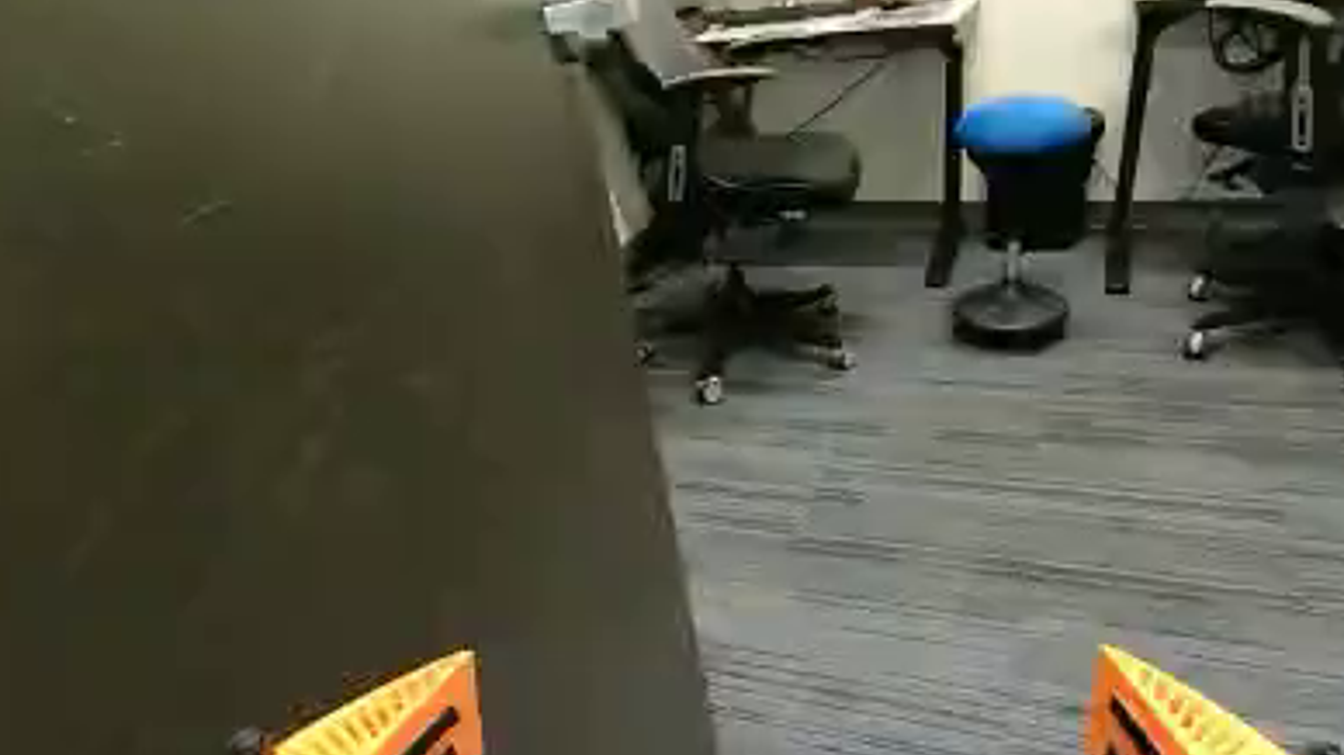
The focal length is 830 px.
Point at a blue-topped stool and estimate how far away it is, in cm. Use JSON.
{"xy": [1033, 140], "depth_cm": 190.0}
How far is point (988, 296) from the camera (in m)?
2.324
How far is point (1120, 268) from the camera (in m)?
2.508
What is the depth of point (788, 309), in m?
2.465
